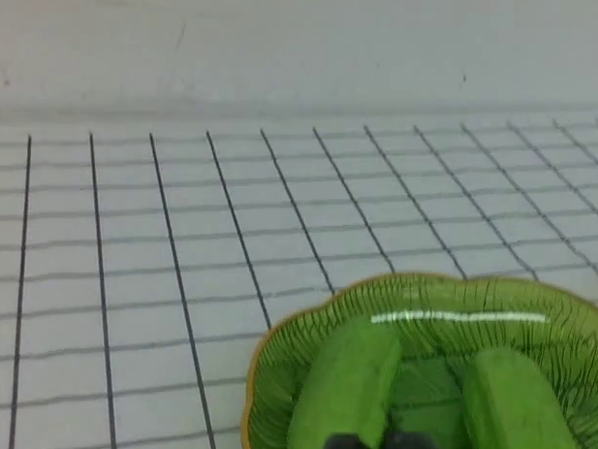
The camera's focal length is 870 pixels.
**Question:** I need the actual distance from the point at (146, 428) to the point at (265, 130), not the on-screen one. [centimeters]
**Answer:** 39.1 cm.

**Question:** Quick one: depth of the point at (445, 164) (centimeters)?
**Answer:** 75.8 cm.

**Question:** Which is nearer to us in this shot, the point at (47, 144) or the point at (259, 336)?
**Answer:** The point at (259, 336).

**Question:** Tell me how far into the scene the point at (265, 130) sits, measured from the camera. [centimeters]
**Answer:** 79.0 cm.

**Question:** what is distance between the point at (304, 440) and the point at (41, 324)
[centimeters]
**Answer:** 20.1 cm.

**Question:** The point at (146, 428) is how far from the camera (centimeters)?
**Answer:** 45.0 cm.

**Question:** Tell me how far into the scene the point at (41, 324) sits, measured from the camera. [centimeters]
**Answer:** 52.0 cm.

